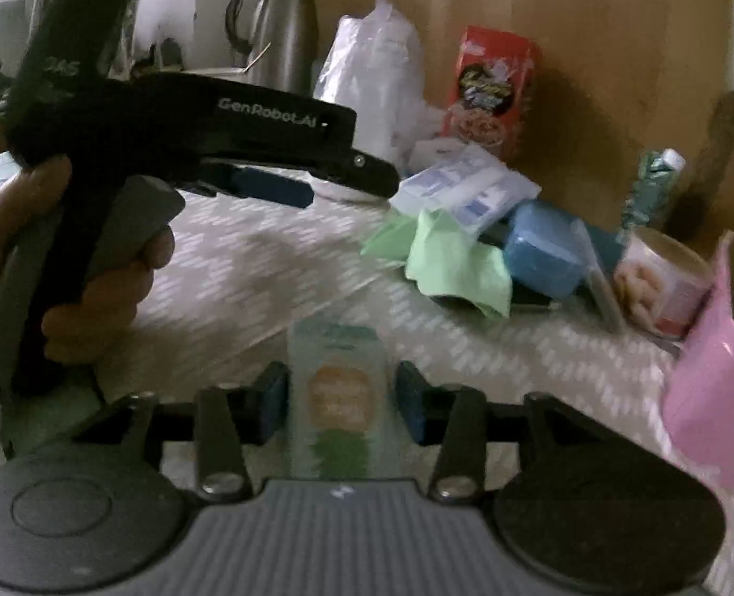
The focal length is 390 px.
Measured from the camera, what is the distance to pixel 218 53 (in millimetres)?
635

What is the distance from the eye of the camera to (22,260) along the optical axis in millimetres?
94

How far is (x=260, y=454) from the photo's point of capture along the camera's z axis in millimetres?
128

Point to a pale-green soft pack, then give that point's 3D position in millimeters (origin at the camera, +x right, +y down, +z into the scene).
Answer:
(340, 397), at (-9, 33, 126)

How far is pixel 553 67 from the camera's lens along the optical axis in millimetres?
388

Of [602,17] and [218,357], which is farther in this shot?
[602,17]

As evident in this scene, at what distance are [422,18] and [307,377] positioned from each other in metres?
0.569

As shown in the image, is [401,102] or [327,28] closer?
[401,102]

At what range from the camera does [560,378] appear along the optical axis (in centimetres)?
18.8

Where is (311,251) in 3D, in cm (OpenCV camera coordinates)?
(-3.6, -3.0, 25.1)

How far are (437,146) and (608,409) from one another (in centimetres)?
25.6

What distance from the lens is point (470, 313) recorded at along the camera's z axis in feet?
0.730

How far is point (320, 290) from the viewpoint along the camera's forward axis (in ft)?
0.730

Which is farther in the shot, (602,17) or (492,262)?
(602,17)

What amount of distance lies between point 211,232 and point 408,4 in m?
0.489

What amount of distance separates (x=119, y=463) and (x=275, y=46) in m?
0.616

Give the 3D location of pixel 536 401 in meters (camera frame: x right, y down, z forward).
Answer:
(0.041, 0.025, 0.086)

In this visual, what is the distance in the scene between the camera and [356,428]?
0.120 metres
